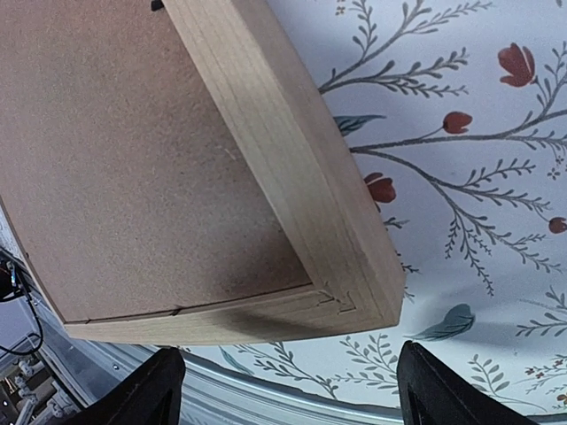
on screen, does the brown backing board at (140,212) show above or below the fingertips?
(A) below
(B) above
(B)
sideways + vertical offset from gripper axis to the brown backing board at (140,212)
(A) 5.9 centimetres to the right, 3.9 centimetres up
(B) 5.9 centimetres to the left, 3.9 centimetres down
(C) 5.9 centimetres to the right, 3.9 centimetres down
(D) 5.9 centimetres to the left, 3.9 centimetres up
(D)
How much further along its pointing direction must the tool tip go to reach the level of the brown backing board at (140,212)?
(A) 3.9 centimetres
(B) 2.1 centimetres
(A)
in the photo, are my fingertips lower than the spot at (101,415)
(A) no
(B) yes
(A)
